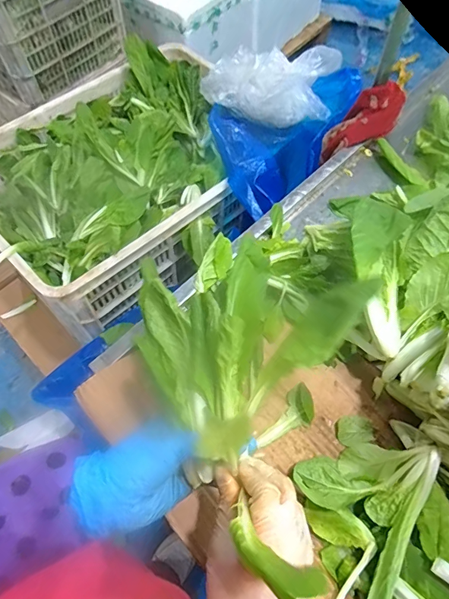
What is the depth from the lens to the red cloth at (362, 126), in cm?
62.8
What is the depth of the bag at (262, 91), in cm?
77.1
